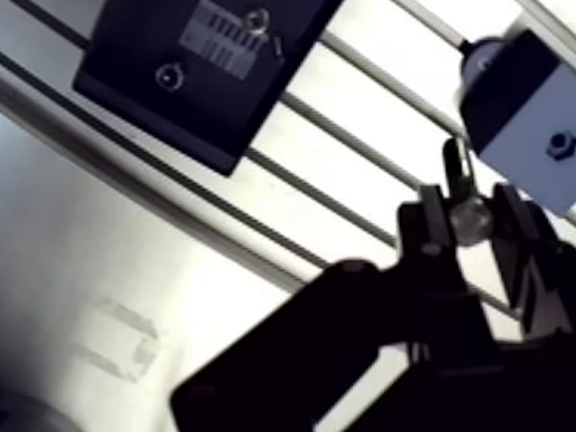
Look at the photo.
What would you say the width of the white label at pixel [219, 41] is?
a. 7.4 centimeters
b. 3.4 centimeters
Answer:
b.
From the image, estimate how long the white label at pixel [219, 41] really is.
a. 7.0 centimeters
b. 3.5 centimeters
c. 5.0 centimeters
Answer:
c.
